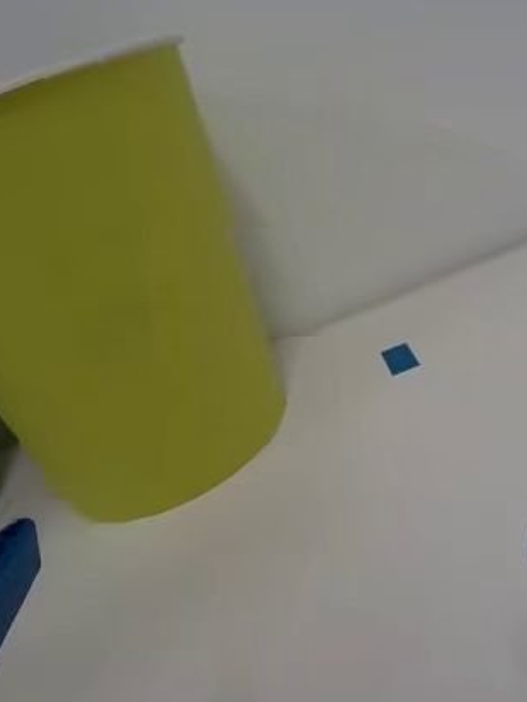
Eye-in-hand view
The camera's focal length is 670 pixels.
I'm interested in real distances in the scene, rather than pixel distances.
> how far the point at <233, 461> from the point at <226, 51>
27.0 cm
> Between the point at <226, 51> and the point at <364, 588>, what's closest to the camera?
the point at <364, 588>
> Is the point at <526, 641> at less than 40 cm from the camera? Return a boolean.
true
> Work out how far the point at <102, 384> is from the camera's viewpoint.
34.2 cm
